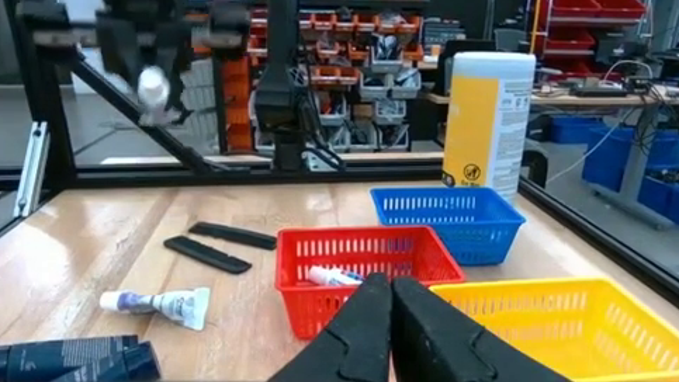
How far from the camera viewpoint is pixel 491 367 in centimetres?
6.0

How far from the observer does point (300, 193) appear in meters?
0.747

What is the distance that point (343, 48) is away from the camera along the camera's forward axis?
2389 mm

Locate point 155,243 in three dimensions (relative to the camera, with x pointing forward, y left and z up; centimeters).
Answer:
(56.8, 23.3, -6.7)

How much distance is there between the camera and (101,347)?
34.4cm

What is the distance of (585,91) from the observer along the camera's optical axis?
243.3 centimetres

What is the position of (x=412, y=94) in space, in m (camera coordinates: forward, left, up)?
(2.432, -0.390, 0.511)

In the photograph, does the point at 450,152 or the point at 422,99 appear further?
the point at 422,99

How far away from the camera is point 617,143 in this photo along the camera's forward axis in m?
2.891

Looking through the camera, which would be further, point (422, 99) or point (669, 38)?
point (669, 38)

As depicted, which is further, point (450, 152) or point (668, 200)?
point (668, 200)

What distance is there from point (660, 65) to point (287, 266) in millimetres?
4072

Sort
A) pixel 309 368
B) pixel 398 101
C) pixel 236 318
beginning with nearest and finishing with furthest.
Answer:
pixel 309 368, pixel 236 318, pixel 398 101

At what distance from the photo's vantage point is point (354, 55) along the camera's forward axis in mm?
2383

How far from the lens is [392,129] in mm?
2495

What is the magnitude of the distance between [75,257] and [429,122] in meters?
2.332

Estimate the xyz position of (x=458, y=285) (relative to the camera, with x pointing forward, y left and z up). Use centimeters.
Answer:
(35.5, -9.5, -7.6)

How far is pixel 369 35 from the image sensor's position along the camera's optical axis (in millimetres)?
2341

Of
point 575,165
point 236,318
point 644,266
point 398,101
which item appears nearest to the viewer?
point 236,318

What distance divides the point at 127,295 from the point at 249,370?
0.156m

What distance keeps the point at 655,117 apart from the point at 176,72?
2.904 m

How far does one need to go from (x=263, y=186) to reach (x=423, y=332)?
71.8cm

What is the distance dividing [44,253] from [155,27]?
32.4cm
